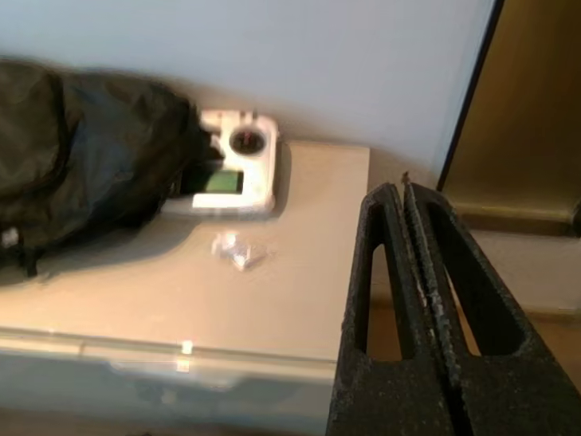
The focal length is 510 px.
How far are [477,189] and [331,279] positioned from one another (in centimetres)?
41.1

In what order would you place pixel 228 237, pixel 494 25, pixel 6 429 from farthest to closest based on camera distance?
pixel 6 429 → pixel 228 237 → pixel 494 25

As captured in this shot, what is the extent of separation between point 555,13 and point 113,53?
596 mm

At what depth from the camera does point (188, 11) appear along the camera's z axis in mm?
671

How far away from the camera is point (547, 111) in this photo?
2.486 ft

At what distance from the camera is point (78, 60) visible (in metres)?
0.778

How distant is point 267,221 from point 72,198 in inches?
10.43

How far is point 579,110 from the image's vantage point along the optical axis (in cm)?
75.1

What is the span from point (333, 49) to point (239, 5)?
0.438 ft

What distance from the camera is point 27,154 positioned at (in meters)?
0.719

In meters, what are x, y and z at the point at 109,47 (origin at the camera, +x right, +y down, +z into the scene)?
(-0.253, -0.240, 0.747)

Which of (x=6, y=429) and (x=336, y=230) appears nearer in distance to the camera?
(x=336, y=230)

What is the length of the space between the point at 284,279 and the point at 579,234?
2.175 feet

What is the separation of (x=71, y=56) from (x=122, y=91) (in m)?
0.097

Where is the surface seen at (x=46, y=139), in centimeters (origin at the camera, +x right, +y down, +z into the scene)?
(-33.1, -10.7, 73.1)

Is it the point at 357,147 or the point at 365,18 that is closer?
the point at 365,18

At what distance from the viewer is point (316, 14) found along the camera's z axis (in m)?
0.646

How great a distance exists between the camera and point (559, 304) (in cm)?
136.9

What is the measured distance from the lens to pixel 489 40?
62.7cm

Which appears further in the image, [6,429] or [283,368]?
[6,429]

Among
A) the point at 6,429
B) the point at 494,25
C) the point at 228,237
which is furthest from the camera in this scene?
the point at 6,429

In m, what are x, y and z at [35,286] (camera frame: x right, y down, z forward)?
(-0.346, 0.094, 0.734)

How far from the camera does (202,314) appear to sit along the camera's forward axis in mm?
702
